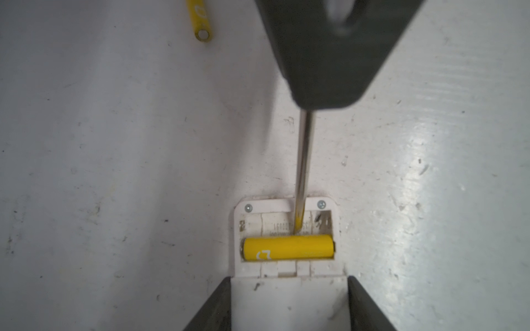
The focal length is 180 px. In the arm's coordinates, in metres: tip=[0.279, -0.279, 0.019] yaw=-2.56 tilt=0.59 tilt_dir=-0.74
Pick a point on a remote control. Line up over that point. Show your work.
Remote control: pixel (286, 301)
Spot straight below the gripper: (283, 288)
Error right in the picture ≈ 0.003 m
Error up in the picture ≈ -0.002 m
Picture right, in the arm's axes = (cos(yaw), sin(yaw)) = (cos(-2.56), sin(-2.56)) = (-0.836, -0.549)
Picture up, in the arm's axes = (-sin(yaw), cos(yaw)) = (0.549, -0.836)
Move = error right * picture right + error up * picture up = 0.003 * (-0.836, -0.549) + (-0.002) * (0.549, -0.836) = (-0.004, 0.000) m
Target = tip + move = (0.279, -0.279) + (-0.004, 0.000) = (0.275, -0.279) m
Length of the move = sqrt((-0.004)^2 + 0.000^2) = 0.004 m
Lined up already (within 0.02 m)? 0.004 < 0.02, so yes
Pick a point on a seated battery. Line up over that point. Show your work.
Seated battery: pixel (288, 248)
Spot straight below the gripper: (283, 288)
Error right in the picture ≈ 0.004 m
Error up in the picture ≈ 0.020 m
Picture right, in the arm's axes = (cos(yaw), sin(yaw)) = (cos(-2.56), sin(-2.56)) = (-0.836, -0.549)
Picture up, in the arm's axes = (-sin(yaw), cos(yaw)) = (0.549, -0.836)
Move = error right * picture right + error up * picture up = 0.004 * (-0.836, -0.549) + 0.020 * (0.549, -0.836) = (0.008, -0.019) m
Target = tip + move = (0.279, -0.279) + (0.008, -0.019) = (0.287, -0.298) m
Length of the move = sqrt(0.008^2 + (-0.019)^2) = 0.021 m
Lined up already (within 0.02 m)? 0.021 >= 0.02, so no
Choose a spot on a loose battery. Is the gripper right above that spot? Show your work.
Loose battery: pixel (201, 19)
Spot straight below the gripper: (283, 288)
Error right in the picture ≈ -0.046 m
Error up in the picture ≈ 0.138 m
Picture right, in the arm's axes = (cos(yaw), sin(yaw)) = (cos(-2.56), sin(-2.56)) = (-0.836, -0.549)
Picture up, in the arm's axes = (-sin(yaw), cos(yaw)) = (0.549, -0.836)
Move = error right * picture right + error up * picture up = -0.046 * (-0.836, -0.549) + 0.138 * (0.549, -0.836) = (0.114, -0.090) m
Target = tip + move = (0.279, -0.279) + (0.114, -0.090) = (0.393, -0.369) m
Length of the move = sqrt(0.114^2 + (-0.090)^2) = 0.145 m
Lined up (within 0.02 m)? 0.145 >= 0.02, so no
